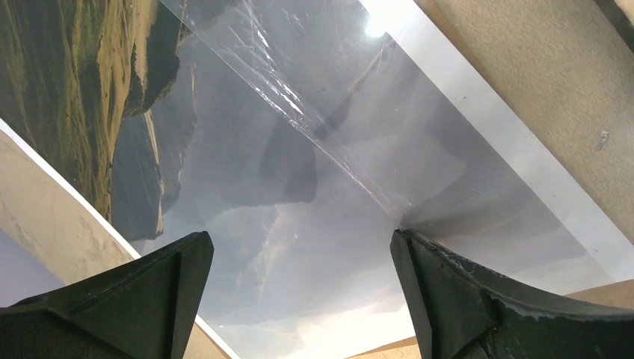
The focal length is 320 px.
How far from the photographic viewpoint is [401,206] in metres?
0.14

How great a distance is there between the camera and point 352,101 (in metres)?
0.13

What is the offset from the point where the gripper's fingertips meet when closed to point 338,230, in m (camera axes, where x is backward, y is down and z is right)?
(-0.021, 0.000, 0.016)

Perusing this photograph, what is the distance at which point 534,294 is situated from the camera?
0.07 m

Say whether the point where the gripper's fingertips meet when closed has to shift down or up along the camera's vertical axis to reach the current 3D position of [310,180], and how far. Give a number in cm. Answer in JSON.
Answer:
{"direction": "up", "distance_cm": 2.6}

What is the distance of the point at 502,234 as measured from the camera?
130 mm

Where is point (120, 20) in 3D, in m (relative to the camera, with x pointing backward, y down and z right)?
(-0.165, -0.084, -0.105)

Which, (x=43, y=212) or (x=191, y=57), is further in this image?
(x=43, y=212)

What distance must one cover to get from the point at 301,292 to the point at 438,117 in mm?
142

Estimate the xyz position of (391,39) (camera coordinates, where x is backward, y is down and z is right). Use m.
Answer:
(-0.114, -0.051, 0.025)

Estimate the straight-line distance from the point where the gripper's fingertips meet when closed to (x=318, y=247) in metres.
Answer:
0.04

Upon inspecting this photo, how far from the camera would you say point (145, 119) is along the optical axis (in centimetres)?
19.5

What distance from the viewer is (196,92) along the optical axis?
166 mm

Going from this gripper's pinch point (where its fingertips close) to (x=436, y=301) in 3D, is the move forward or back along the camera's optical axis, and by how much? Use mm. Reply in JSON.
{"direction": "back", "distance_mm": 43}

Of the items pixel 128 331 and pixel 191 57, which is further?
pixel 191 57

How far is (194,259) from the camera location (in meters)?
0.13

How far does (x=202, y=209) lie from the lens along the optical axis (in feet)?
0.70

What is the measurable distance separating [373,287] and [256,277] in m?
0.09

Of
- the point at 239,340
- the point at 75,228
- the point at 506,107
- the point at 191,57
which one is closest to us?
the point at 506,107

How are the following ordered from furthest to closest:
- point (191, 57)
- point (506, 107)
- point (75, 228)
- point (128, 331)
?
point (75, 228) > point (191, 57) > point (506, 107) > point (128, 331)

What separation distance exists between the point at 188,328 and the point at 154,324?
0.03 metres

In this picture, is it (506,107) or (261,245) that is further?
(261,245)

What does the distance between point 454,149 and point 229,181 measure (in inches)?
4.88

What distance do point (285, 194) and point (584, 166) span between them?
0.13 m

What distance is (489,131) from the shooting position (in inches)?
4.50

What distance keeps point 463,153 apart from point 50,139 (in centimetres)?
30.2

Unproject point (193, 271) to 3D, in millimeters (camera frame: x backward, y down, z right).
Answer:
(-125, 35, -50)
